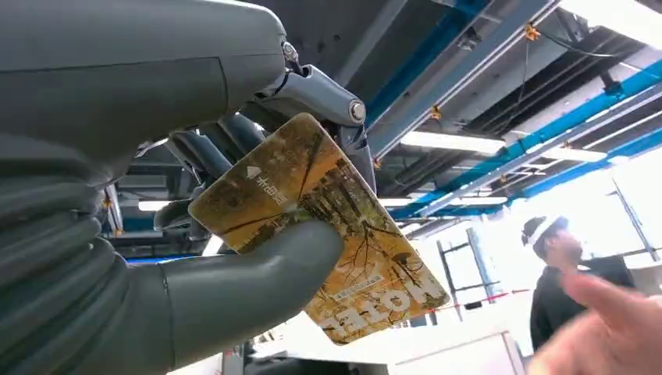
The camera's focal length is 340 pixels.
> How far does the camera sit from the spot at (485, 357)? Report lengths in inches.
about 18.1 inches
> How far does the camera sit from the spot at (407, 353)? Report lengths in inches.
about 16.6 inches
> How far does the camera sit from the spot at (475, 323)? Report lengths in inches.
about 18.8 inches
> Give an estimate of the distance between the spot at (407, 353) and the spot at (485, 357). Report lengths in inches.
about 4.9 inches
